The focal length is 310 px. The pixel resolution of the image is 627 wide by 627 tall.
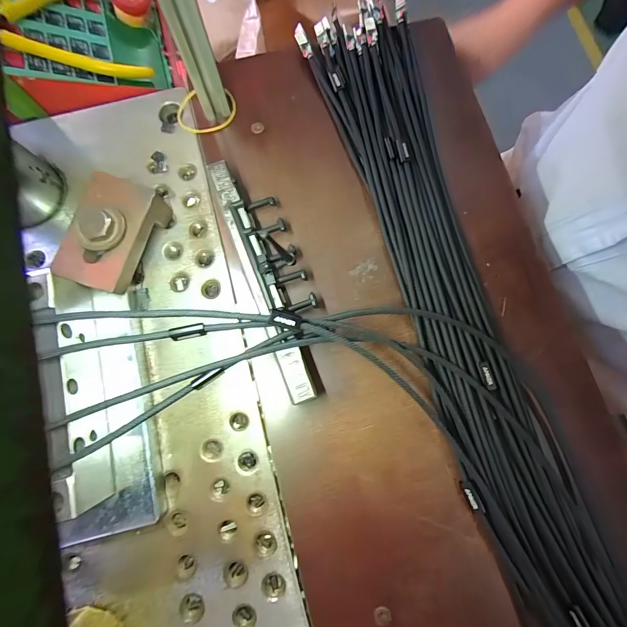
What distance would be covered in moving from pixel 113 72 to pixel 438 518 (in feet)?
1.532

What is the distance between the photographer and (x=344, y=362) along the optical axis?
21.7 cm

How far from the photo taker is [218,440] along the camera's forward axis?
0.209 meters

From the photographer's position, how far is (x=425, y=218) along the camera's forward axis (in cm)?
23.4

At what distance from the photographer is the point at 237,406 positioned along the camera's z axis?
213mm

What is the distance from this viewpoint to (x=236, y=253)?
22.4 centimetres

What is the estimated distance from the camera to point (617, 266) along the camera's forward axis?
9.00 inches

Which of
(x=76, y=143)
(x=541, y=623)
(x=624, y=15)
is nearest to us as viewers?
(x=541, y=623)

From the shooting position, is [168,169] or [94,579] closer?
[94,579]

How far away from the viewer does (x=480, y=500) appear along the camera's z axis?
19.4 centimetres

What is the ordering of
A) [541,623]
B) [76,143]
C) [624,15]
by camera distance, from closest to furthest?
[541,623]
[76,143]
[624,15]

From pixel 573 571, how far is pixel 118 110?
0.453 metres

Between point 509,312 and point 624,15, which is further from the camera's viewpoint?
point 624,15

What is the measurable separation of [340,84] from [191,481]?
0.311 m

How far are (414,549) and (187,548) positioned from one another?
0.145 m

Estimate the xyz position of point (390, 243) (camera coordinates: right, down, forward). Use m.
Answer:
(0.057, -0.052, 0.232)

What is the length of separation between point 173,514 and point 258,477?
5.8cm

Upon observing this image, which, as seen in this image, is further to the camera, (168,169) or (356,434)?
(168,169)

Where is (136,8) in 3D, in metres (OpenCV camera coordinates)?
(-0.183, -0.315, 0.324)

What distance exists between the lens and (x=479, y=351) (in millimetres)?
211

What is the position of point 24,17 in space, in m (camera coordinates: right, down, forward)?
(-0.264, -0.270, 0.286)

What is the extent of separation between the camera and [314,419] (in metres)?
0.209

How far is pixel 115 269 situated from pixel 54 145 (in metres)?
0.139
